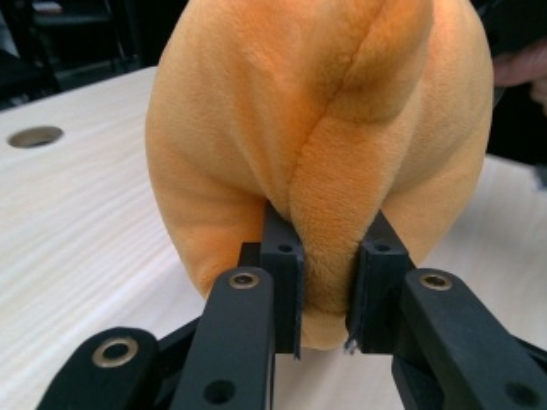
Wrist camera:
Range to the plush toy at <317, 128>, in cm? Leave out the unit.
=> 7.2
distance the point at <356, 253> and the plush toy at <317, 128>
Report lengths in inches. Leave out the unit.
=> 1.2
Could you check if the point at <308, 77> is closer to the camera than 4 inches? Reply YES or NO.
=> YES
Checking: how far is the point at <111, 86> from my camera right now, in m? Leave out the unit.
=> 0.506
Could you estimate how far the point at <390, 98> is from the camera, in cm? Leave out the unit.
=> 6.7
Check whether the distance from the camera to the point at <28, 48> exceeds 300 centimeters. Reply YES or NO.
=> NO
